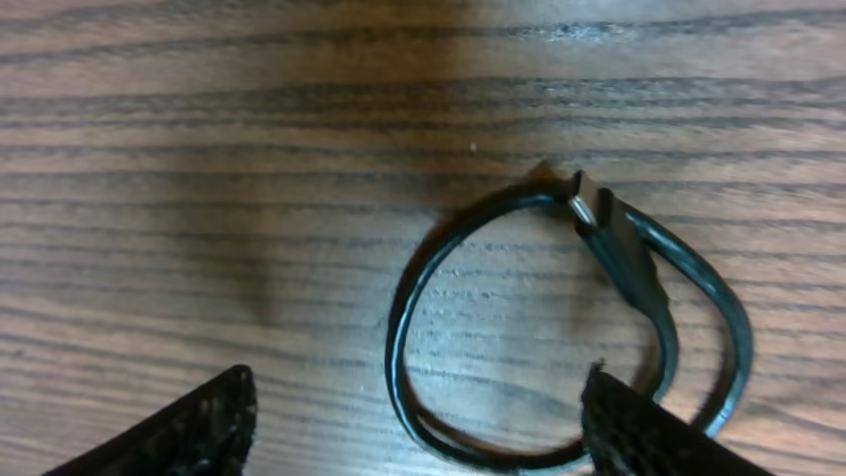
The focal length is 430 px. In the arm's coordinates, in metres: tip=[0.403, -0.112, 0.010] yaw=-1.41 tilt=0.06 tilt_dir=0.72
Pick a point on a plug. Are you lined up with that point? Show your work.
Plug: pixel (602, 225)
Going straight down, the gripper lands at: (422, 348)
Error right in the image ~ 0.033 m
Error up in the image ~ 0.040 m
Image right, in the arm's axes = (cos(yaw), sin(yaw)) = (cos(-1.41), sin(-1.41)) = (0.160, -0.987)
Image up, in the arm's axes = (-sin(yaw), cos(yaw)) = (0.987, 0.160)
Move = error right * image right + error up * image up = 0.033 * (0.160, -0.987) + 0.040 * (0.987, 0.160) = (0.045, -0.026) m
New position = tip + move = (0.403, -0.112) + (0.045, -0.026) = (0.448, -0.138) m
Distance to move = sqrt(0.045**2 + (-0.026)**2) = 0.052 m
Lined up (within 0.02 m)? 0.052 >= 0.02, so no
